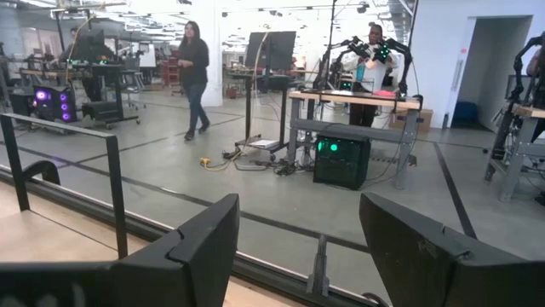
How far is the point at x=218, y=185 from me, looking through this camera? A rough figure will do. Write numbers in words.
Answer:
Two hundred sixty-two centimetres
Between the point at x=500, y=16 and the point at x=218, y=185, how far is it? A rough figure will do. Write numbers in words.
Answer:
Five hundred ninety-four centimetres
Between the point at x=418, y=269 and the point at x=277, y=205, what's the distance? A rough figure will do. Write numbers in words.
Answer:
Two hundred twenty-eight centimetres
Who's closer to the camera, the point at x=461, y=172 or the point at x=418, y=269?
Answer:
The point at x=418, y=269
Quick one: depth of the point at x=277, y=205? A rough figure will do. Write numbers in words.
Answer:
Two hundred thirty-two centimetres
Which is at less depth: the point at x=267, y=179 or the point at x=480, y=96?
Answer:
The point at x=267, y=179
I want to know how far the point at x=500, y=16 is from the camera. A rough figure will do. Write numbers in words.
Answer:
Five hundred centimetres
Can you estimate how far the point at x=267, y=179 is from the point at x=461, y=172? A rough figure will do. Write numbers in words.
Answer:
Two hundred thirty-five centimetres
